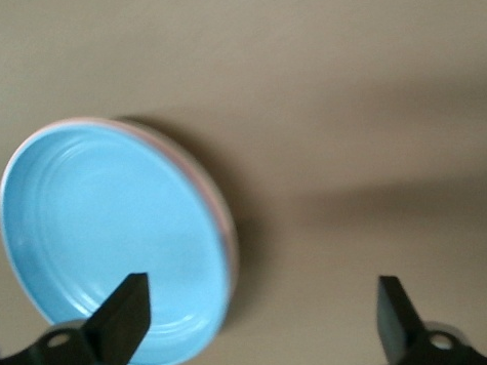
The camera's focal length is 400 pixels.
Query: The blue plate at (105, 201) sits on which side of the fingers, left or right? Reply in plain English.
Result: The blue plate lies to the gripper's left.
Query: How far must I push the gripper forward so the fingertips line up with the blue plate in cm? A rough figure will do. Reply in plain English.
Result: The fingertips would draw even with the blue plate after a forward move of 15 cm.
